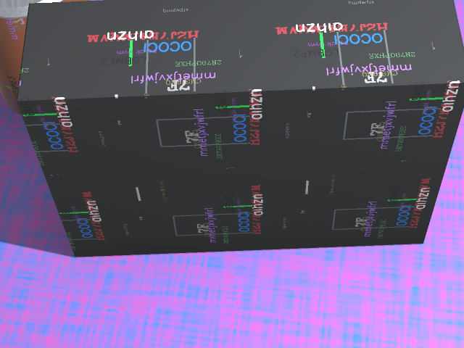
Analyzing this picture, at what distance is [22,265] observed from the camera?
1.836ft

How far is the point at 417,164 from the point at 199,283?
153 mm

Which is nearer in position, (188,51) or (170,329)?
(188,51)

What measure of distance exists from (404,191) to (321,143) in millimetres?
70

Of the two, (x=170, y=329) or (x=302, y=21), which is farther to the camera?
(x=170, y=329)

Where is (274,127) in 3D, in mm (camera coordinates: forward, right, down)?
(452, 21, -23)

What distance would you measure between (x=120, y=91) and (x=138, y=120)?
0.84 inches

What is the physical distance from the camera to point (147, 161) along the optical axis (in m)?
0.47

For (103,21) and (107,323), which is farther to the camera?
(107,323)

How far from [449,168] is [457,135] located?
1.09 inches

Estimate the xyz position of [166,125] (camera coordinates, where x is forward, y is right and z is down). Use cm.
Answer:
(44.9, -3.2, -2.4)

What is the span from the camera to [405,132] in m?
0.46

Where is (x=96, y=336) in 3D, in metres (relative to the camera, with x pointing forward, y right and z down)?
(0.533, -0.079, 0.095)

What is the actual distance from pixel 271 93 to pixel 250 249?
15.5 cm

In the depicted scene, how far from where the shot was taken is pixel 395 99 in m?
0.44

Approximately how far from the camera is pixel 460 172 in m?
0.59

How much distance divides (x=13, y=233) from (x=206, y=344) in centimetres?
14.4

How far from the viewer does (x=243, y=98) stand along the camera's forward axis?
0.43 meters

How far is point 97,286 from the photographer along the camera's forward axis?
55.0cm

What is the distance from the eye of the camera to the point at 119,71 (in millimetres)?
436

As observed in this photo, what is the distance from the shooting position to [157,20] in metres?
0.45
